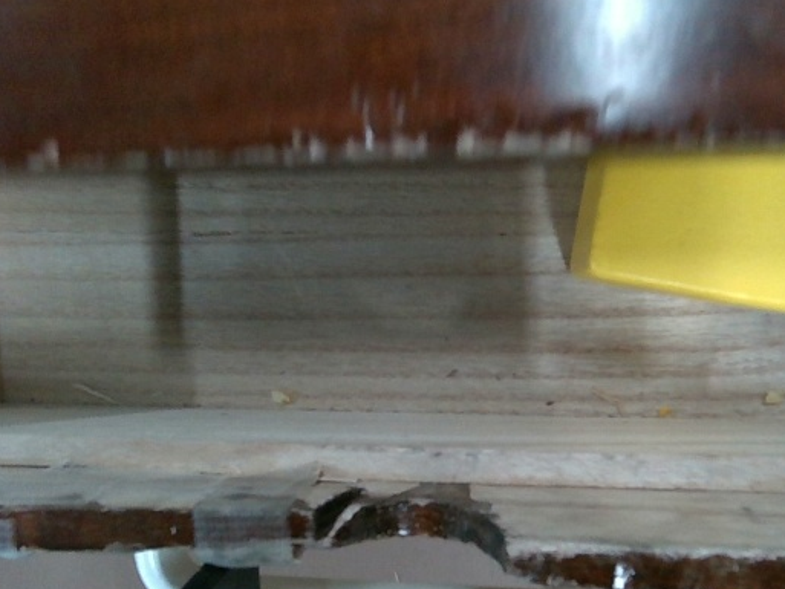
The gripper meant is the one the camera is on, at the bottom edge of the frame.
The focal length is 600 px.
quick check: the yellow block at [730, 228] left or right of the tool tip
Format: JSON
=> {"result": "right"}
